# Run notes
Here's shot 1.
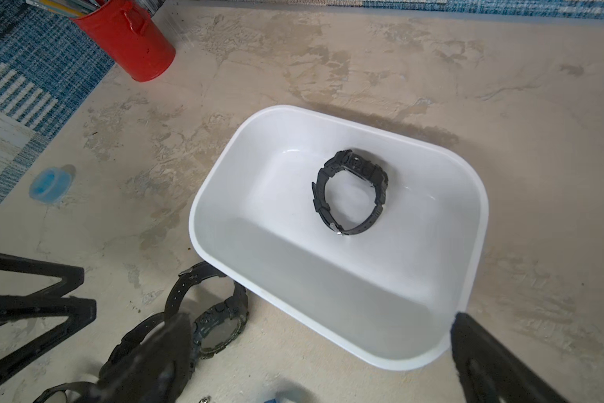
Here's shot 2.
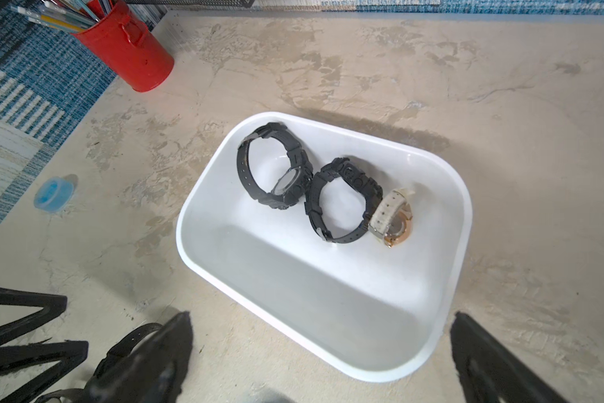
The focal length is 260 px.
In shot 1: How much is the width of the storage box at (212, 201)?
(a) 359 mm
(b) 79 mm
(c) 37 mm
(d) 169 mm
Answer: d
